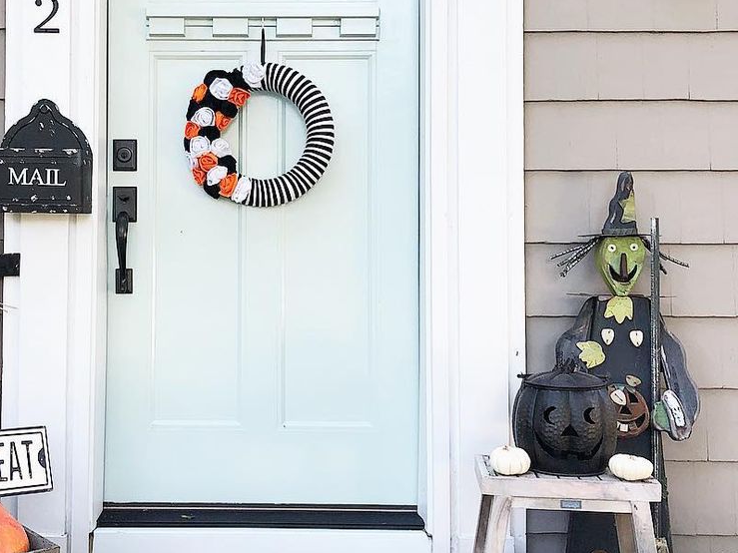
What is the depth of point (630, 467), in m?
2.207
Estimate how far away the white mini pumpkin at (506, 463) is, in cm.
224.0
